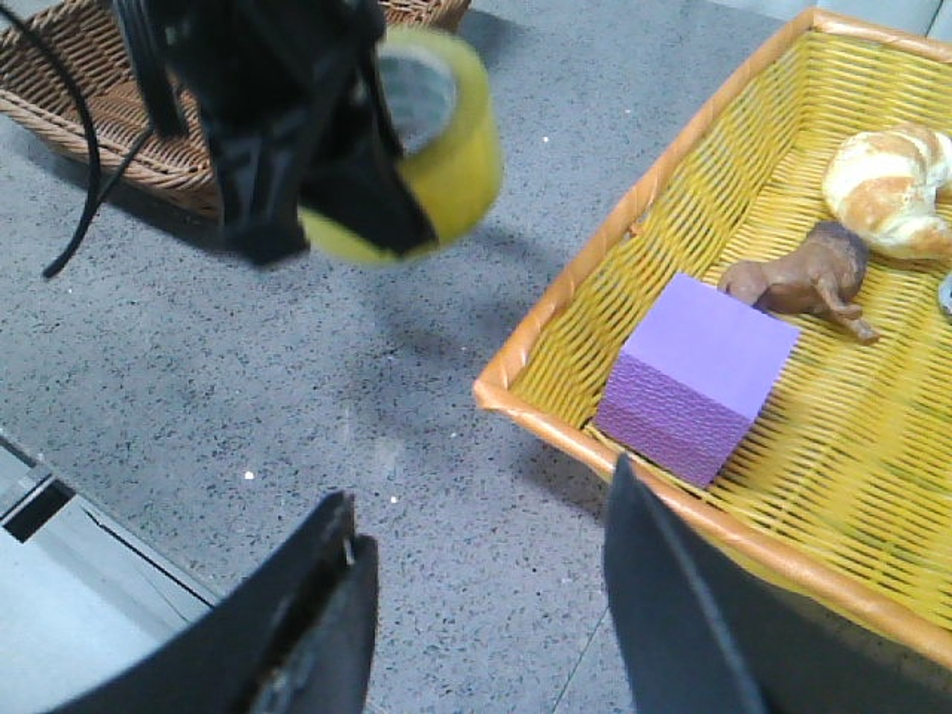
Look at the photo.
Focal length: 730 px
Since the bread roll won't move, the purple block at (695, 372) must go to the right in the image to meet it.
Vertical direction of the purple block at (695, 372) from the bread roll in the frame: down
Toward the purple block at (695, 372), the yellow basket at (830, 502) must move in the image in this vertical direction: up.
